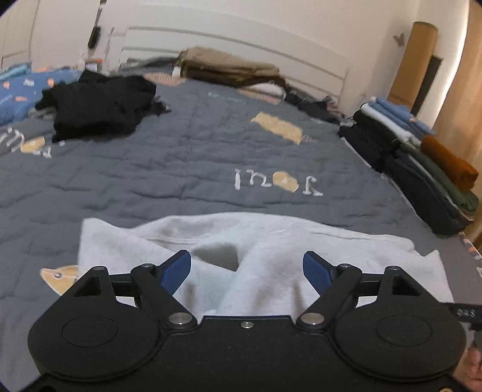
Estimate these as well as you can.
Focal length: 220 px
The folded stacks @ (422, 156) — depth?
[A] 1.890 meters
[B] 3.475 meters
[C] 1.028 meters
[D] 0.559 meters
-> D
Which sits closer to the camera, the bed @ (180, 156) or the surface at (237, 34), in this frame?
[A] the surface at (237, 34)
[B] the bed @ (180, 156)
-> B
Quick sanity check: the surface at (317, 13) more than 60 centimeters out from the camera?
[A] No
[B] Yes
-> B
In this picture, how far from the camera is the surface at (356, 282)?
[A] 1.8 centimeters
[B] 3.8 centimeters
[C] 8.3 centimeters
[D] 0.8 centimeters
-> C
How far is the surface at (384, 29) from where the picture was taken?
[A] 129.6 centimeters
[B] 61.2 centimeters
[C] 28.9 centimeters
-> A
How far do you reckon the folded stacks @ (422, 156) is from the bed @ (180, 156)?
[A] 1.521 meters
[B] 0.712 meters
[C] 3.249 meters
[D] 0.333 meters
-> B
